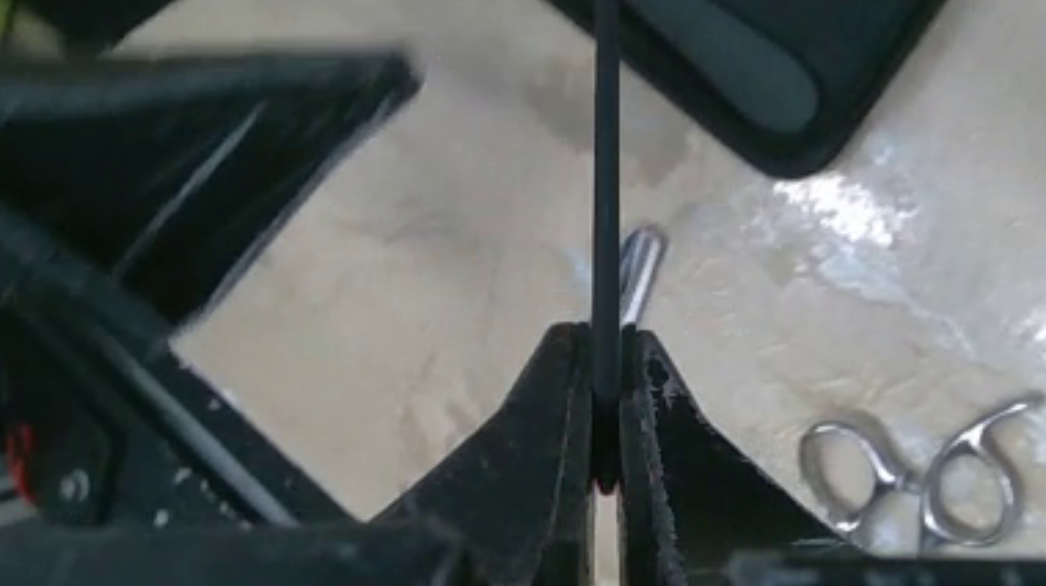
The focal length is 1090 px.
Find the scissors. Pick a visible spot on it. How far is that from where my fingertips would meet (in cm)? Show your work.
Where the fingertips would meet: pixel (608, 351), depth ~ 14.9 cm
Scissors: pixel (973, 444), depth ~ 26.0 cm
Ahead = object depth - fingertip depth = 26.0 - 14.9 = 11.1 cm
Right of the fingertips ~ 8.7 cm
Down from the fingertips ~ 3.6 cm
Total distance = sqrt(ahead**2 + right**2 + down**2) = sqrt(11.1**2 + 8.7**2 + 3.6**2) = 14.6 cm
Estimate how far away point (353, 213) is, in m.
0.38
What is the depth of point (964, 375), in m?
0.27
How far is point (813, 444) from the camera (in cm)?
28.9
